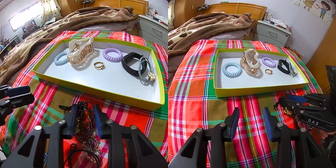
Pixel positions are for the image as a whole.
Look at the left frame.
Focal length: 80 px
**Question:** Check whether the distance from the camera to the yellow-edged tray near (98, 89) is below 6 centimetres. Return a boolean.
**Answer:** false

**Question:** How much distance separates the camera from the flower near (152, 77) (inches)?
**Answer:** About 4.4 inches from the camera.

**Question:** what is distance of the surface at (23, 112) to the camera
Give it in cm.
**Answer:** Looks like 14.6 centimetres.

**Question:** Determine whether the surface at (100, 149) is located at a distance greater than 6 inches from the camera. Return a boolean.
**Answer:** false

